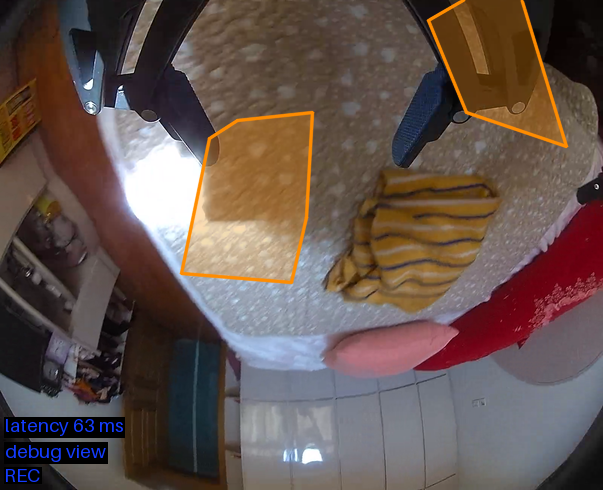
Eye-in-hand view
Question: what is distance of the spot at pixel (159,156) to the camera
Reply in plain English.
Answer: About 7.7 inches from the camera.

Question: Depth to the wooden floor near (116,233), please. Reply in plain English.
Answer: Maybe 41.8 inches.

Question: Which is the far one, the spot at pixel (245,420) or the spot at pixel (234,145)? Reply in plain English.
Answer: The spot at pixel (245,420) is further away.

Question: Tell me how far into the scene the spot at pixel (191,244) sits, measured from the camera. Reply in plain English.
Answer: Depth: 11.8 inches.

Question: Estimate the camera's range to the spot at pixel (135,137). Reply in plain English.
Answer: It's roughly 6.9 inches from the lens.

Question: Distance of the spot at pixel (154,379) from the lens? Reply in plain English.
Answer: Approximately 72.6 inches.

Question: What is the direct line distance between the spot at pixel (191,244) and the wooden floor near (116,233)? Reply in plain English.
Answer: It comes to 49.2 inches.

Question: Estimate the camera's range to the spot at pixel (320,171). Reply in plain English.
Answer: I'd estimate 9.0 inches.

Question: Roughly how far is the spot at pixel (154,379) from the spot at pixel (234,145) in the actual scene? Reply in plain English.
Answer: I'd say 117.4 inches.

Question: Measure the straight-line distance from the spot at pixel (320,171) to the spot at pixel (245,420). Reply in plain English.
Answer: Straight line: 84.7 inches.

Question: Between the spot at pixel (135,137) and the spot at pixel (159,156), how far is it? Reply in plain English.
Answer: The distance is about 1.4 inches.

